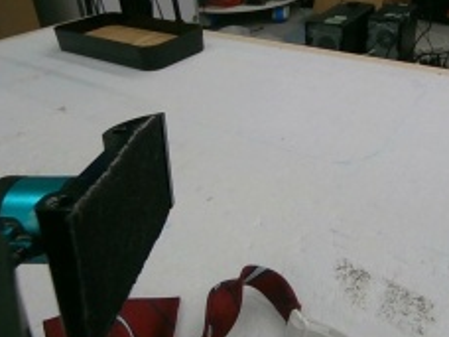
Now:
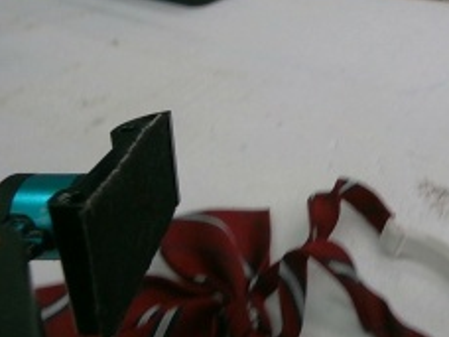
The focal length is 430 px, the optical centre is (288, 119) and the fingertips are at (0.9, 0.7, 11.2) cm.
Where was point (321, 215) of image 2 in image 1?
[220, 310]
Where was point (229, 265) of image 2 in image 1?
out of view
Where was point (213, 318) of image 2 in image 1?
out of view
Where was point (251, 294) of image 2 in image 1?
out of view
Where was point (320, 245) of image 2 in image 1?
out of view
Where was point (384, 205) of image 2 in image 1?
[292, 294]
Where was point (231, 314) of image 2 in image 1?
out of view
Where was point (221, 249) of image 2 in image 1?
out of view
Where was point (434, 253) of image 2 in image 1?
out of view
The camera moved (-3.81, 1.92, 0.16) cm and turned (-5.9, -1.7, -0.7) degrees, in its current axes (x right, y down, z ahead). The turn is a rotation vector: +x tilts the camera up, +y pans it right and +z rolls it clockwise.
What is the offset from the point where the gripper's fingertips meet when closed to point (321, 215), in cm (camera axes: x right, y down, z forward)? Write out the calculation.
Same point in image 1: (220, 310)
Lens distortion: small
Without the rotation = (220, 310) rotated by (5.9, 1.7, 0.7) degrees = (233, 258)
Disparity in x = 233 − 321 = -88 px
Pixels from centre = 233 − 288 = -55 px
Depth = (focal length × move right − pixels from centre × move ahead) ÷ disparity = (430 × (-3.81) − (-55) × 0.16) ÷ (-88) = (-1638.3 − (-8.8)) ÷ (-88) = -1629.5 ÷ (-88) = 18.5 cm
Right of the camera = (x − centre x) × depth ÷ focal length = (321 − 288) × 18.5 ÷ 430 = 1.4 cm
Down from the camera = (y − centre y) × depth ÷ focal length = (215 − 119) × 18.5 ÷ 430 = 4.1 cm
From the fingertips = (right, down, depth) − fingertips = (1.4, 4.1, 18.5) − (0.9, 0.7, 11.2) = (0.5, 3.4, 7.3) cm
Is that point where the fingertips would close? no
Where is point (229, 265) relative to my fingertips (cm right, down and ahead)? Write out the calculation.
Same point in image 1: out of view, so can't triangulate
Estimated depth ≈ 17.3 cm
Right of the camera = (x − centre x) × depth ÷ focal length = (229 − 288) × 17.3 ÷ 430 = -2.4 cm
Down from the camera = (y − centre y) × depth ÷ focal length = (265 − 119) × 17.3 ÷ 430 = 5.9 cm
From the fingertips = (right, down, depth) − fingertips = (-2.4, 5.9, 17.3) − (0.9, 0.7, 11.2) = (-3.3, 5.2, 6.1) cm
Is that point where the fingertips would close? no
